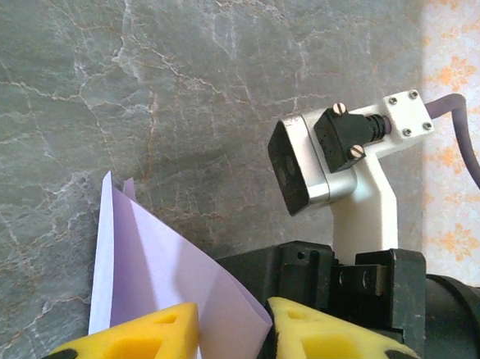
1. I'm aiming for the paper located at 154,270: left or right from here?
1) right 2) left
2) left
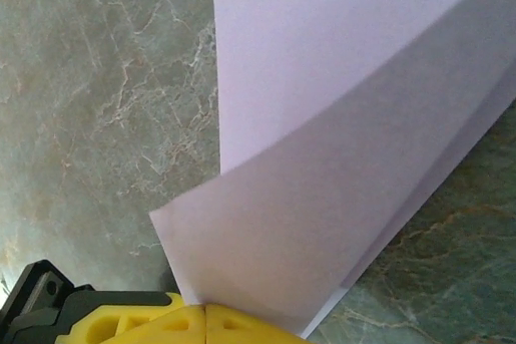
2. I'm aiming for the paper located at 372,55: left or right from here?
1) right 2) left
1) right
